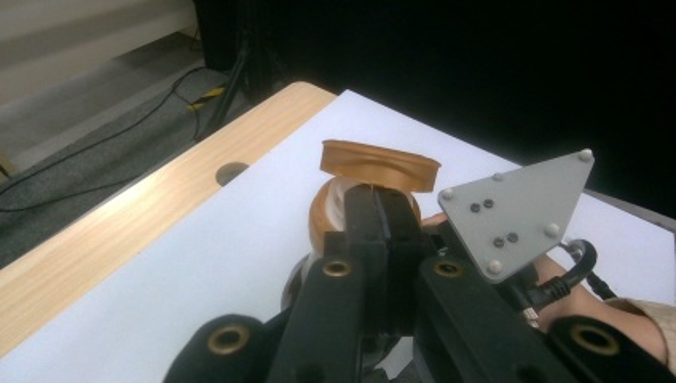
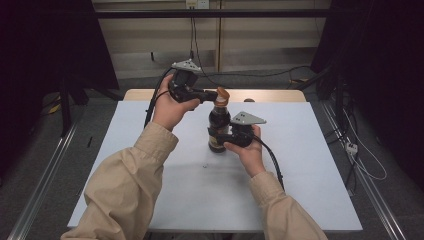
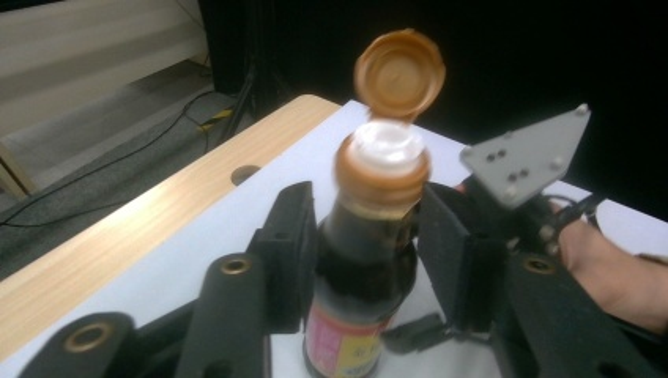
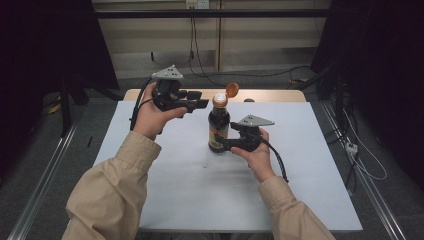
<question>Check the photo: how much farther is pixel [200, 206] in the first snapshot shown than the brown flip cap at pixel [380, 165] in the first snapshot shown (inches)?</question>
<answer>About 11.6 inches</answer>
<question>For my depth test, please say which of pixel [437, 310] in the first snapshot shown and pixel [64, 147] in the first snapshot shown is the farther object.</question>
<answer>Pixel [64, 147] in the first snapshot shown</answer>
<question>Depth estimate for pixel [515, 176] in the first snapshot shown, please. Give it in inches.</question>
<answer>About 7.2 inches</answer>
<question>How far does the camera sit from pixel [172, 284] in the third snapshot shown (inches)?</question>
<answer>About 13.5 inches</answer>
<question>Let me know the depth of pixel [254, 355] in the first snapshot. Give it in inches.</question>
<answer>About 2.1 inches</answer>
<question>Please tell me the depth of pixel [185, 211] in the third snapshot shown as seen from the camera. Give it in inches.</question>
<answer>About 17.3 inches</answer>
